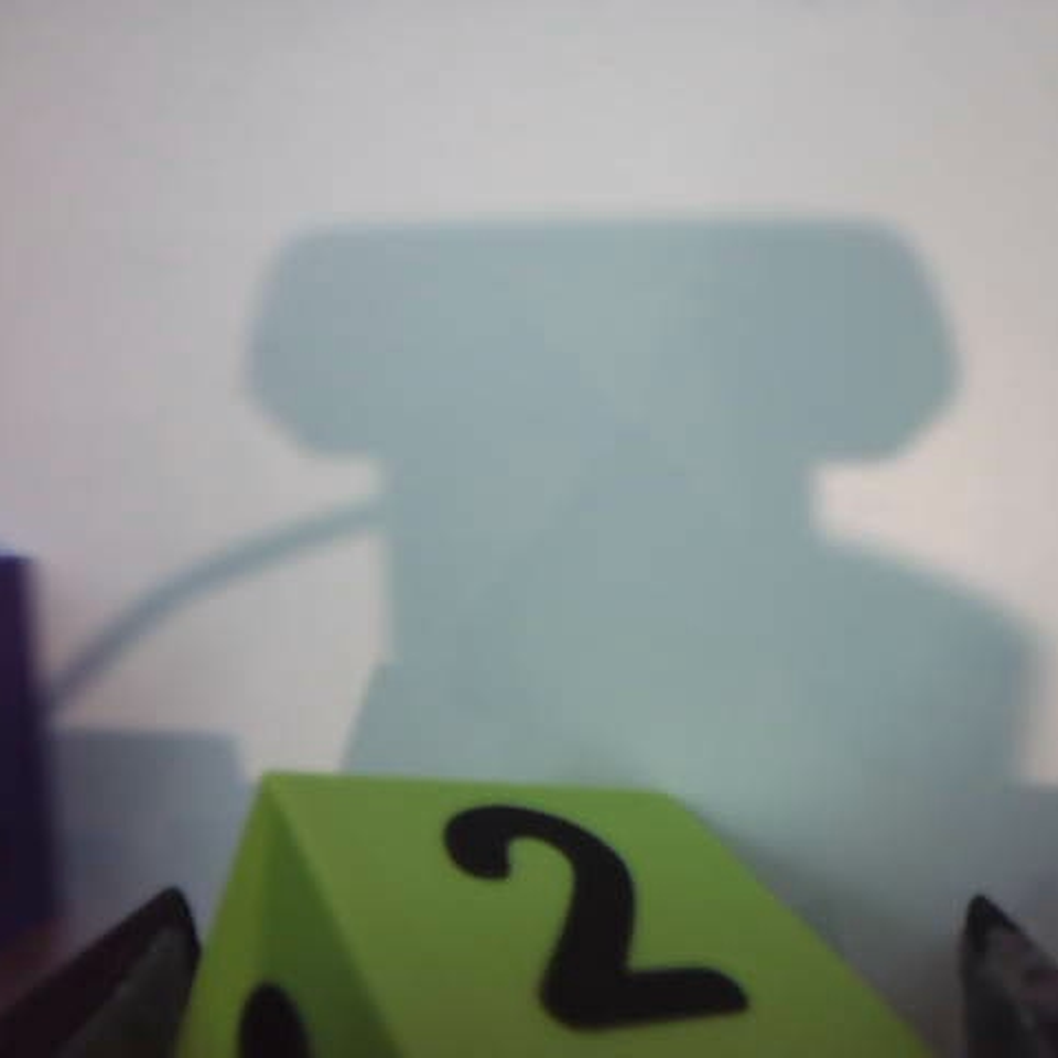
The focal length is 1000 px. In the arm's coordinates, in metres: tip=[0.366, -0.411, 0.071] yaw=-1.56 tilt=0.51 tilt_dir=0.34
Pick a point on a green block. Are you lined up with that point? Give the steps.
Green block: at (408, 915)
Spot straight below the gripper: (571, 932)
Gap right in the image ≈ -0.011 m
Gap up in the image ≈ 0.006 m
Image right, in the arm's axes = (cos(yaw), sin(yaw)) = (cos(-1.56), sin(-1.56)) = (0.011, -1.000)
Image up, in the arm's axes = (-sin(yaw), cos(yaw)) = (1.000, 0.011)
Move = gap right × image right + gap up × image up = -0.011 × (0.011, -1.000) + 0.006 × (1.000, 0.011) = (0.006, 0.011) m
New position = tip + move = (0.366, -0.411) + (0.006, 0.011) = (0.372, -0.400) m
Distance to move = √(0.006² + 0.011²) = 0.013 m
Lined up (within 0.02 m)? 0.013 < 0.02, so yes
